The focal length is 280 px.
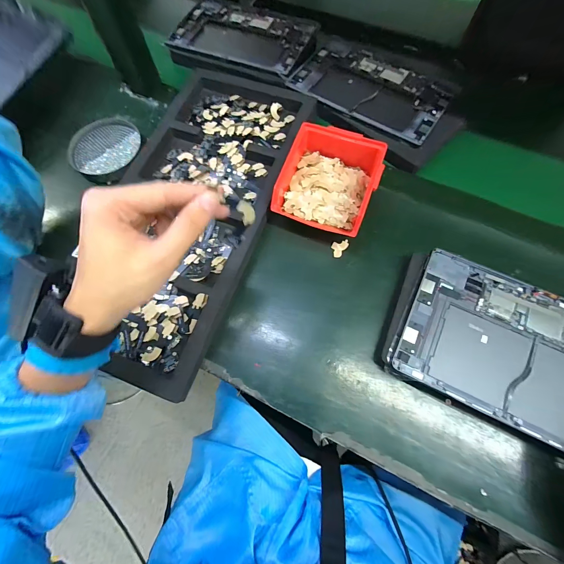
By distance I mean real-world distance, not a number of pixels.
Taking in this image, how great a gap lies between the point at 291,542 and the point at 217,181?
0.49 meters

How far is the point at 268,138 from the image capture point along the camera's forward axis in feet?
1.48

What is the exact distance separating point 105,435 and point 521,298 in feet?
4.13

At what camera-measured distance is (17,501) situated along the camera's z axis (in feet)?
0.79

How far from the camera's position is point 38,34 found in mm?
480

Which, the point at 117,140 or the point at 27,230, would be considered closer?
the point at 27,230

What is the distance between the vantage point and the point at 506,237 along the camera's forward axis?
1.263ft

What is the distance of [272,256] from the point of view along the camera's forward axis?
406 millimetres

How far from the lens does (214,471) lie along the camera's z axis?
0.44 m

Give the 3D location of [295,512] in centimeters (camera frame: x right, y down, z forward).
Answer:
(1.8, 30.5, 37.6)

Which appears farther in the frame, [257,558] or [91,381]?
[257,558]

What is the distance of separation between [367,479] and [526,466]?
0.23 metres

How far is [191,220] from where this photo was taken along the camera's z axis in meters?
0.22

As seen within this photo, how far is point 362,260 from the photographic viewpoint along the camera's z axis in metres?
0.40

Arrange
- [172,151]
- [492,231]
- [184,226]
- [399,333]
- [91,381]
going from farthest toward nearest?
1. [172,151]
2. [492,231]
3. [399,333]
4. [91,381]
5. [184,226]

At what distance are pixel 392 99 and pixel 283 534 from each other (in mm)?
656

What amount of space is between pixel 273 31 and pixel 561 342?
2.228ft

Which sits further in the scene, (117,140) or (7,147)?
(117,140)

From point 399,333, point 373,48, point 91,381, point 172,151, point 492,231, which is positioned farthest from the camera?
point 373,48

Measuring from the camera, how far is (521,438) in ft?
0.99

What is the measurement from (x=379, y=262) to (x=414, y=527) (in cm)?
38.6

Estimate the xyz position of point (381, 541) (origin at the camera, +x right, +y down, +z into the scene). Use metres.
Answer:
(0.136, 0.356, 0.389)

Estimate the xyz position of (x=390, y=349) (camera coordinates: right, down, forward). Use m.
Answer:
(0.128, 0.080, 0.335)
